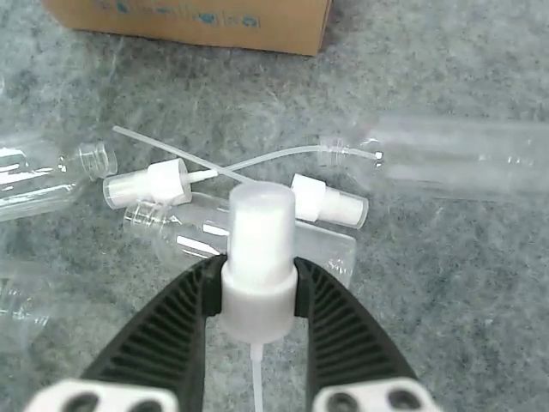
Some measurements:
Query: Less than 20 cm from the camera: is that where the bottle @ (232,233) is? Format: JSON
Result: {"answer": true}
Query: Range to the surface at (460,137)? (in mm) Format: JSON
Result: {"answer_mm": 221}
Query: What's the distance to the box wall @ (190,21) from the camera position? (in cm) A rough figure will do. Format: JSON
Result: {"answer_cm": 21}
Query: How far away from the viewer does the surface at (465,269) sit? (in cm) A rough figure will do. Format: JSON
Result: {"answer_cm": 21}
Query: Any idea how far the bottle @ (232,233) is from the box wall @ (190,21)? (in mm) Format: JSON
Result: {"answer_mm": 143}
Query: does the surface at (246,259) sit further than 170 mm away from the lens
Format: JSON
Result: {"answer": false}
